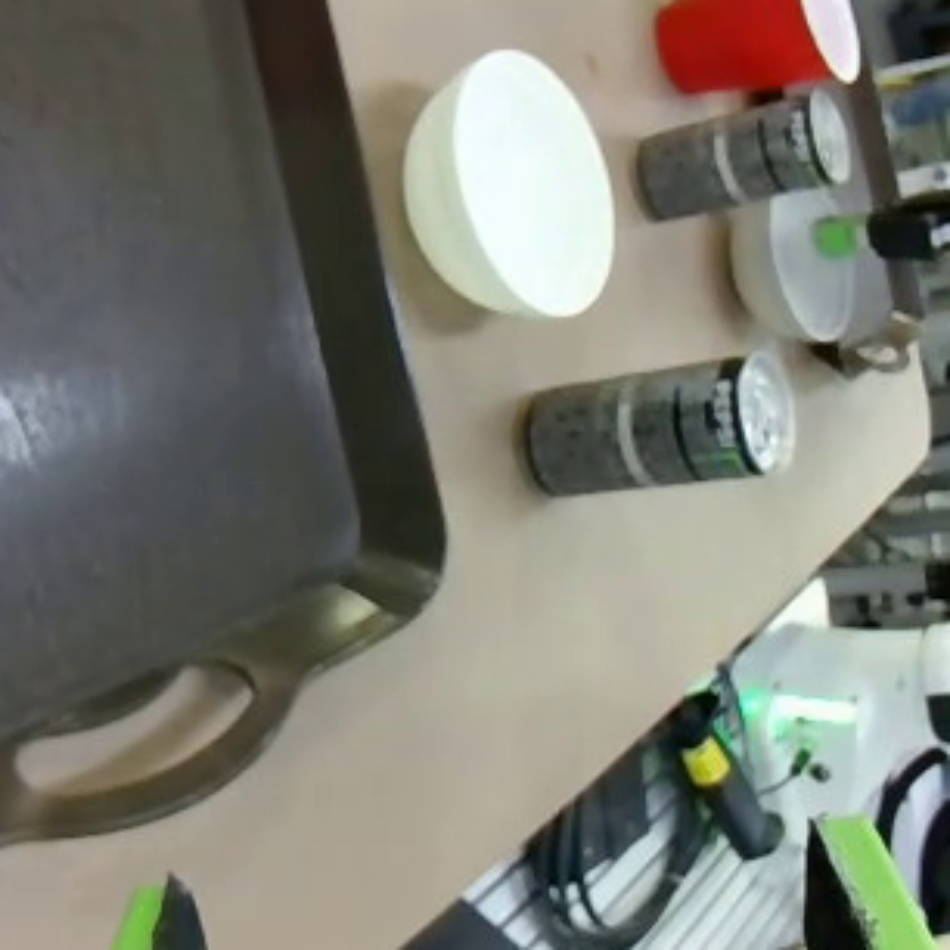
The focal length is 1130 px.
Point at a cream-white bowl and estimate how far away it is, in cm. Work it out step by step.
Location: (513, 184)
Edges: (465, 67), (548, 318)
Size in the image = √((548 − 465)² + (318 − 67)²) = 264 px
Physical size ≈ 10.4 cm
Depth = focal length × physical size / size in the image = 1130 × 10.4 / 264 = 44.5 cm
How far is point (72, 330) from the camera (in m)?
0.323
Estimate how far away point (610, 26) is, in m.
0.633
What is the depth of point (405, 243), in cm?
45.4
